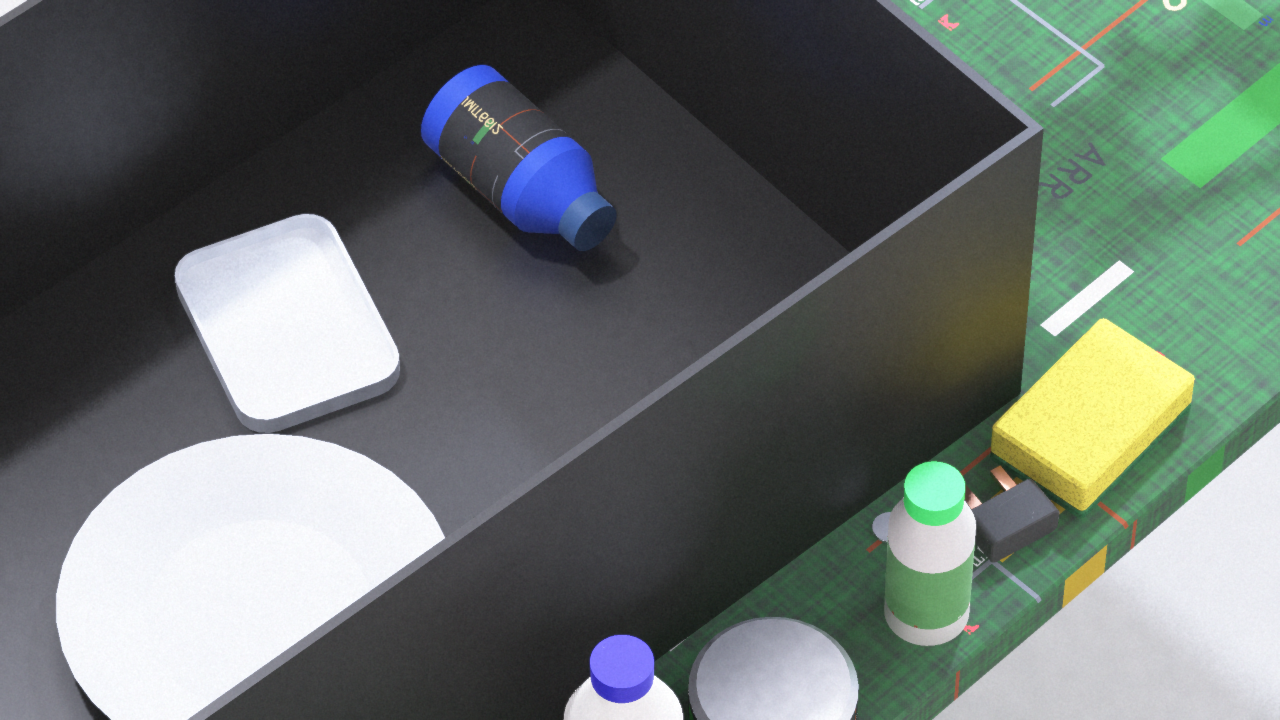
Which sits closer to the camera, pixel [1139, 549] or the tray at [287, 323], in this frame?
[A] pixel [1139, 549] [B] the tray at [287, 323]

B

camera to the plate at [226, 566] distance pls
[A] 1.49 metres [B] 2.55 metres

B

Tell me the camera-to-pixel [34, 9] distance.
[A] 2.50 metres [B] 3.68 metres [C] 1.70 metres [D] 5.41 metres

A

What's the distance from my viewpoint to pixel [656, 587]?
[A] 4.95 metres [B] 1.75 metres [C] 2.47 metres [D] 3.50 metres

C

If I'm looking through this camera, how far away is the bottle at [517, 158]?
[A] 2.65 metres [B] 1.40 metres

A

